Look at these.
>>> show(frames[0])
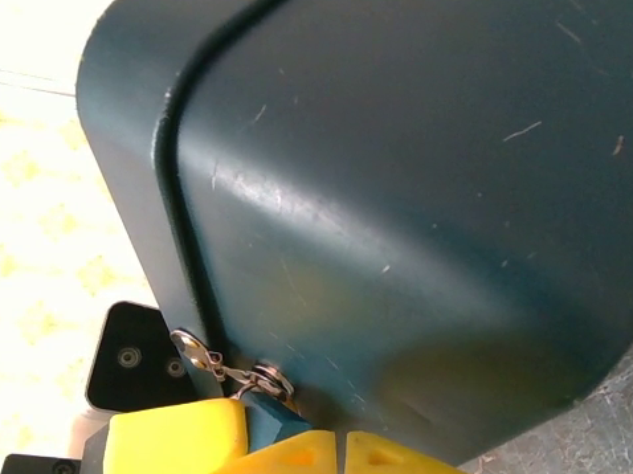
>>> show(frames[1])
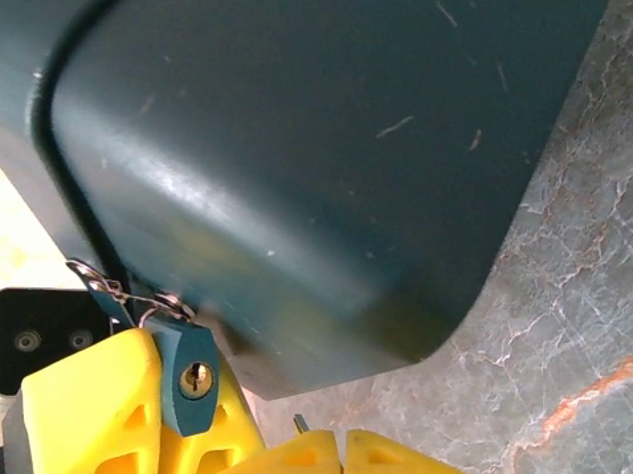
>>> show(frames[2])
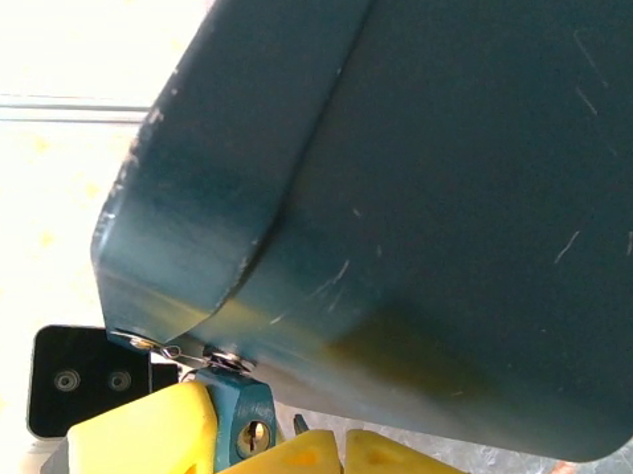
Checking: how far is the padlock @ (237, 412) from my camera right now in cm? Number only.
11.2
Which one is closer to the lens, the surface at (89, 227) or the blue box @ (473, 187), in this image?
blue box @ (473, 187)
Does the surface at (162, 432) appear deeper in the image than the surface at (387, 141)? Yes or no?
Yes.
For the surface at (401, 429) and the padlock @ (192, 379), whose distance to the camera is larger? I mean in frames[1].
surface at (401, 429)
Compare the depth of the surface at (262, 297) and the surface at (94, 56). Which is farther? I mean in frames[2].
surface at (94, 56)
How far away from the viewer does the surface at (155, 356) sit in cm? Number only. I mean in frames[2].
21.8
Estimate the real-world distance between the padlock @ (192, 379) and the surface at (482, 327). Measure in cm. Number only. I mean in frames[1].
12.6
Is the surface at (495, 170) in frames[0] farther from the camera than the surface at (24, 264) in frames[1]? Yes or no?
No.
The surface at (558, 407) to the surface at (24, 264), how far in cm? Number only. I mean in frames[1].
71.3
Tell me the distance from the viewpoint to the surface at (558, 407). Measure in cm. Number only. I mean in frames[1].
16.6
